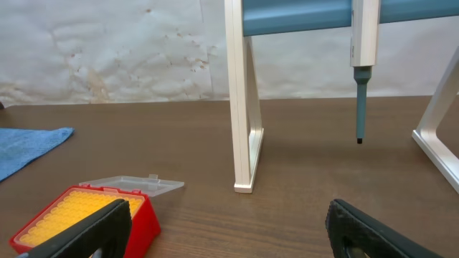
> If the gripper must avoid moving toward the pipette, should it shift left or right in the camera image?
left
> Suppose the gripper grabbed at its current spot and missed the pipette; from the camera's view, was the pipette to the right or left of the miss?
right
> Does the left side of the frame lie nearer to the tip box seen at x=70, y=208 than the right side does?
yes
